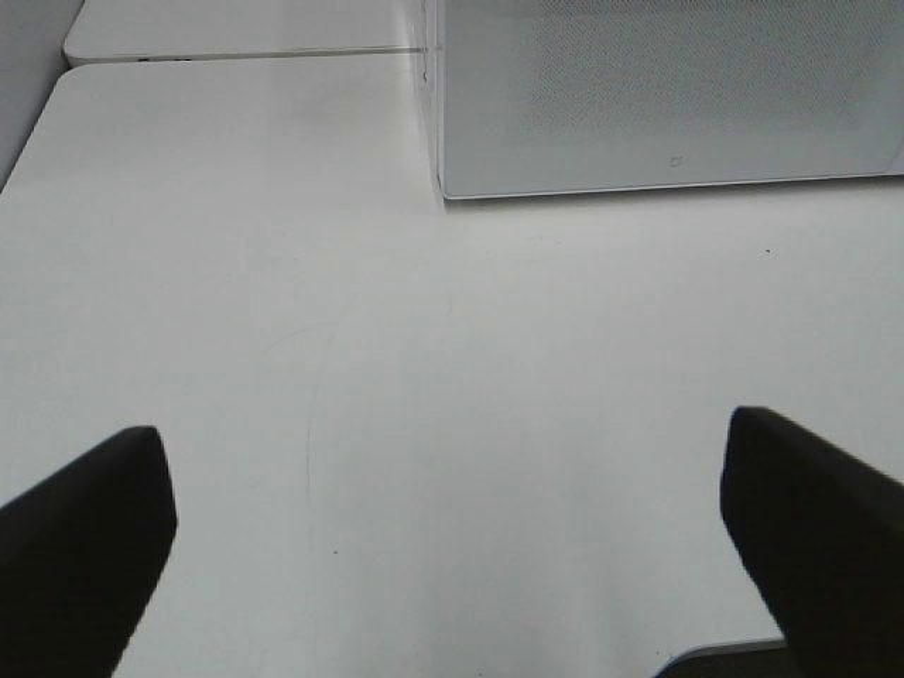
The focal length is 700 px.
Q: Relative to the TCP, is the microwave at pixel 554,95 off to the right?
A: yes
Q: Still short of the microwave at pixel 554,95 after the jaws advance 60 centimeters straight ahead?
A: no
